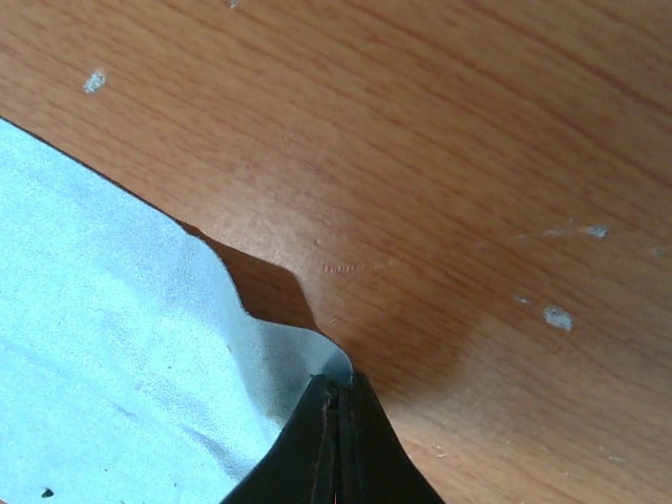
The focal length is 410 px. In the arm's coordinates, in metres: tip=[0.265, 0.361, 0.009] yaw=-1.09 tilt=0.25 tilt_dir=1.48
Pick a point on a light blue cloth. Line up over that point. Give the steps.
Light blue cloth: pixel (148, 393)
Spot straight below the gripper: (342, 389)
Gap right in the image ≈ -0.052 m
Gap up in the image ≈ -0.008 m
Image right, in the arm's axes = (cos(yaw), sin(yaw)) = (cos(-1.09), sin(-1.09)) = (0.462, -0.887)
Image up, in the arm's axes = (-sin(yaw), cos(yaw)) = (0.887, 0.462)
Move = gap right × image right + gap up × image up = -0.052 × (0.462, -0.887) + (-0.008) × (0.887, 0.462) = (-0.031, 0.042) m
New position = tip + move = (0.265, 0.361) + (-0.031, 0.042) = (0.234, 0.403) m
Length of the move = √((-0.031)² + 0.042²) = 0.052 m
Lined up before the move (within 0.02 m)? 0.052 ≥ 0.02, so no
